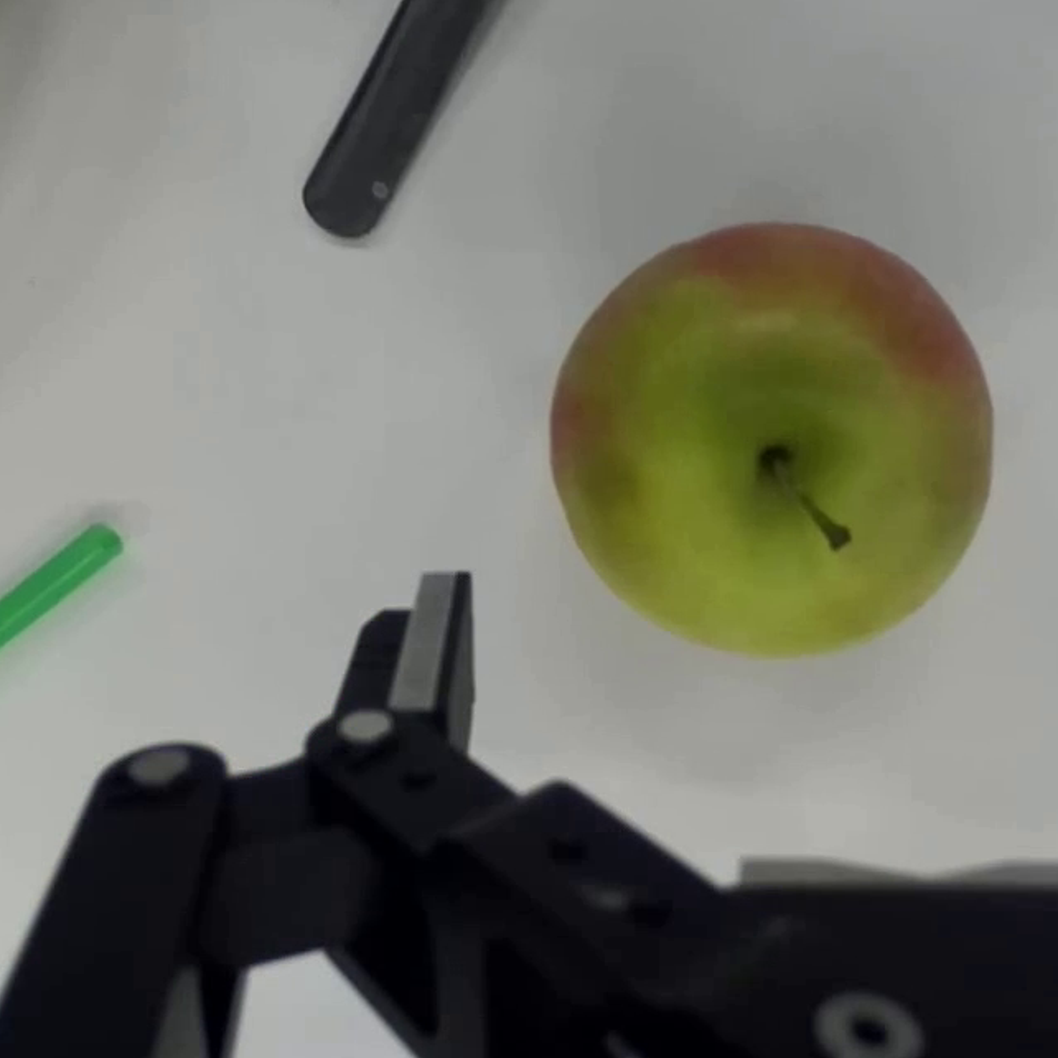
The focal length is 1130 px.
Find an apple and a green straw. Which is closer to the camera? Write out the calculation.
Apple: at (770, 388), depth: about 15.6 cm
Green straw: at (60, 577), depth: about 23.4 cm
Depths: 15.6 < 23.4
Closer to the camera: apple
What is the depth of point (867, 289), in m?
0.158
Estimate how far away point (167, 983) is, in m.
0.080
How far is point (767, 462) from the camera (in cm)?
15.8
